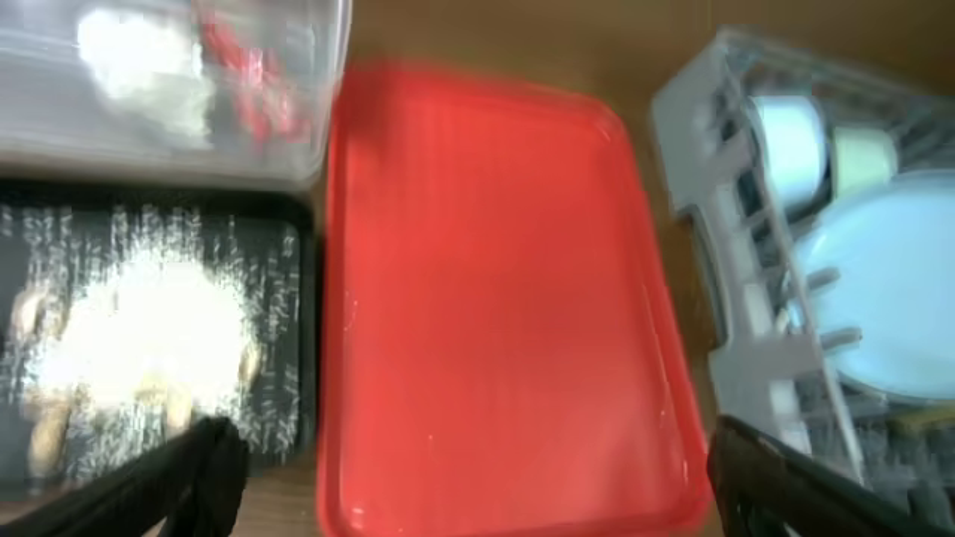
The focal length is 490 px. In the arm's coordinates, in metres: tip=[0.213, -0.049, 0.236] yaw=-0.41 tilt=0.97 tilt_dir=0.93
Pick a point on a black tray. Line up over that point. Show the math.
Black tray: at (254, 221)
Going straight down, the gripper lands at: (351, 493)
Error right in the picture ~ -0.093 m
Error up in the picture ~ 0.180 m
Picture right, in the arm's axes = (cos(yaw), sin(yaw)) = (cos(-0.41), sin(-0.41)) = (0.917, -0.399)
Picture up, in the arm's axes = (-sin(yaw), cos(yaw)) = (0.399, 0.917)
Move = error right * picture right + error up * picture up = -0.093 * (0.917, -0.399) + 0.180 * (0.399, 0.917) = (-0.013, 0.202) m
Target = tip + move = (0.213, -0.049) + (-0.013, 0.202) = (0.200, 0.153) m
Distance to move = sqrt((-0.013)**2 + 0.202**2) = 0.202 m
Lined up before the move (within 0.02 m)? 0.202 >= 0.02, so no
